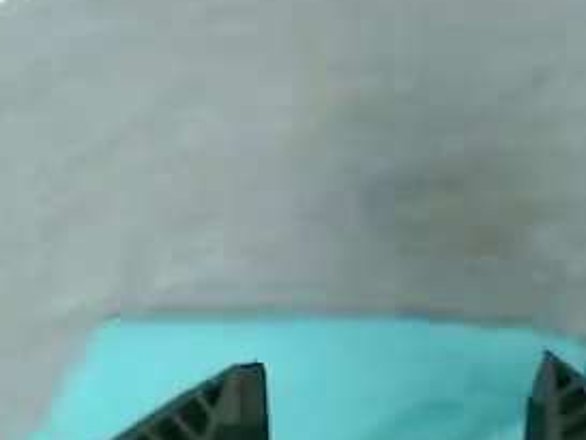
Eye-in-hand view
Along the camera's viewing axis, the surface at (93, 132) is 413 mm out.
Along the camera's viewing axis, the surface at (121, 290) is 381 mm out.
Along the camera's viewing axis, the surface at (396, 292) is 362 mm out.
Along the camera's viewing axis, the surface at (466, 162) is 378 mm out.
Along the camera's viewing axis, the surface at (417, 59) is 401 mm out.
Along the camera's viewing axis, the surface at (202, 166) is 398 mm out.
